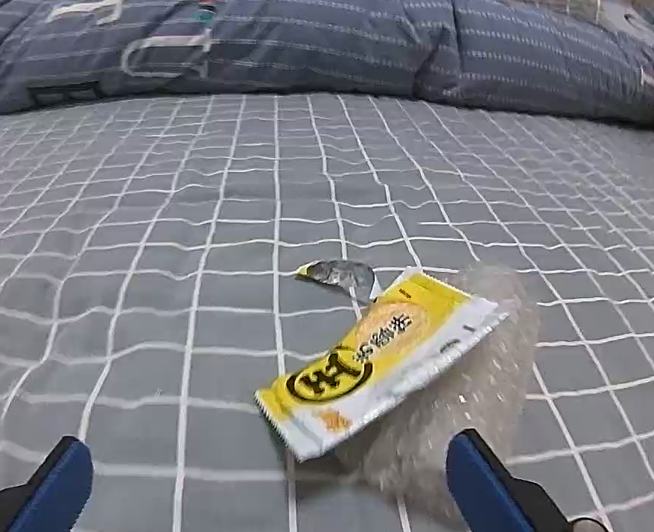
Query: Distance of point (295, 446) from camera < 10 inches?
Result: yes
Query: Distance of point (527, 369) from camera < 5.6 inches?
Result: no
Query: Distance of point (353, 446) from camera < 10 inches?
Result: yes
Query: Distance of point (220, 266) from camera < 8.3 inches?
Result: no
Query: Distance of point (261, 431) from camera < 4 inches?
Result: no
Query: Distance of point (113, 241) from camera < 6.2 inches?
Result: no
